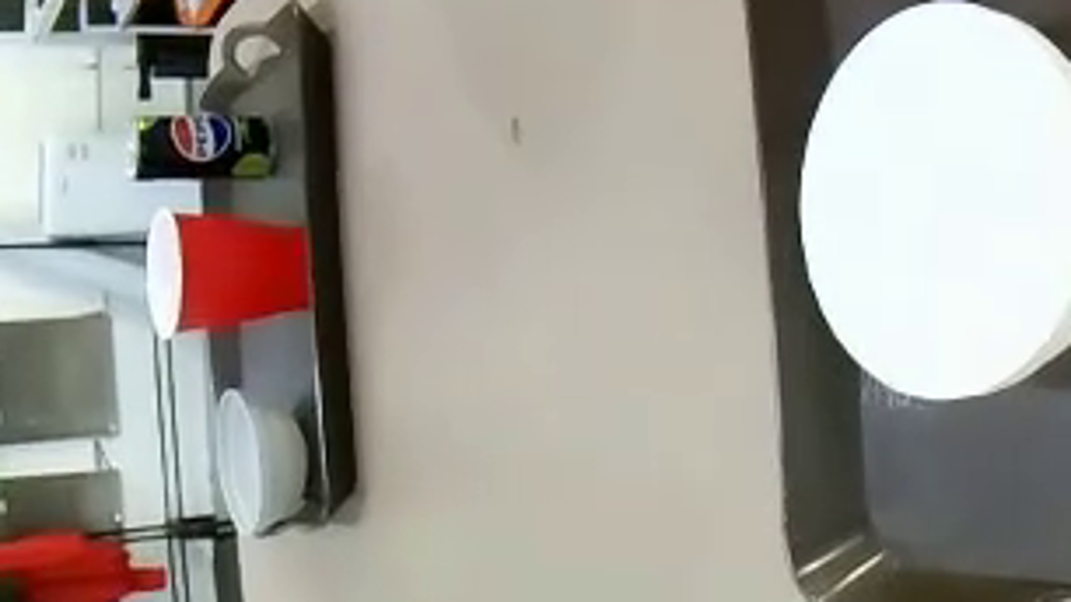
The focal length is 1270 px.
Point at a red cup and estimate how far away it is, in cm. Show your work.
Location: (215, 274)
Edges: (227, 215), (227, 327)
Size in pixels = 327 - 215 = 112 px
Real size ≈ 8.1 cm
Distance = focal length × real size / size in pixels = 1270 × 8.1 / 112 = 91.8 cm
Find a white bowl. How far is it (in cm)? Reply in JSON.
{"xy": [960, 162], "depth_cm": 33.5}
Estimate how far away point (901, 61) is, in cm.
34.8
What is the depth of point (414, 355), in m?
0.804
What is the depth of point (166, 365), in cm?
444.8
